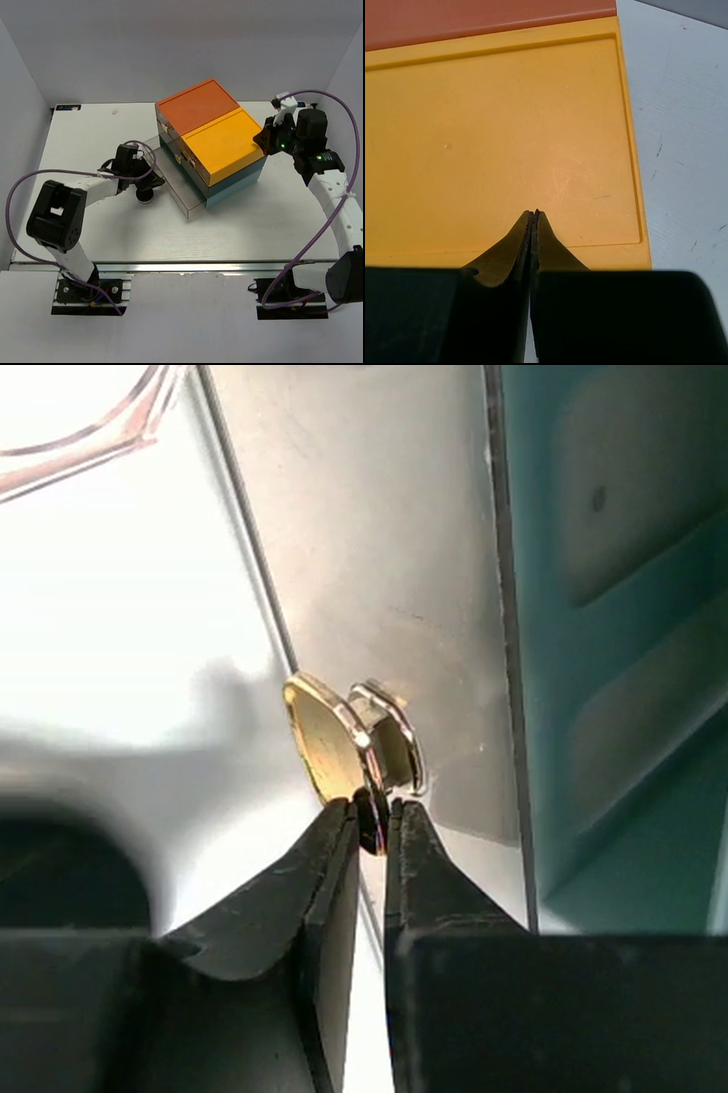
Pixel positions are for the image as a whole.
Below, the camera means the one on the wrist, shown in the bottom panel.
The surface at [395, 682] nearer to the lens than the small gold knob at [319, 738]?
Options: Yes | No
No
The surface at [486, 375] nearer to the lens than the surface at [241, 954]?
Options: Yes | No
No
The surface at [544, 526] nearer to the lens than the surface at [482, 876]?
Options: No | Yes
Yes
